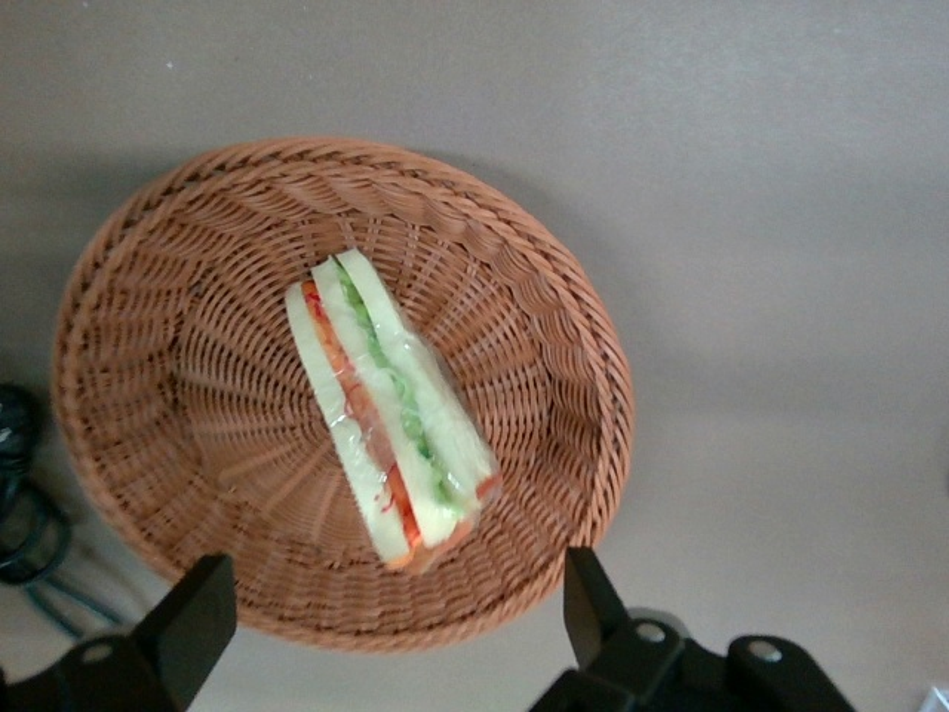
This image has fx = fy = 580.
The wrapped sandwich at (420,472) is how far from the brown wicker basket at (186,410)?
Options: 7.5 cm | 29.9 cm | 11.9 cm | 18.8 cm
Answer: 18.8 cm
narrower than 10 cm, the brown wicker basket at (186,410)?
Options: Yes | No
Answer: No
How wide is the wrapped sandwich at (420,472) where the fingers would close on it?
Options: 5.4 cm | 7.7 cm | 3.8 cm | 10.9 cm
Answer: 5.4 cm
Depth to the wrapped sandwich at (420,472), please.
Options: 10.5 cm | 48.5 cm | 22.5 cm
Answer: 22.5 cm
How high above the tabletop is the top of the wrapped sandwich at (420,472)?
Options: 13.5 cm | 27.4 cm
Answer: 13.5 cm
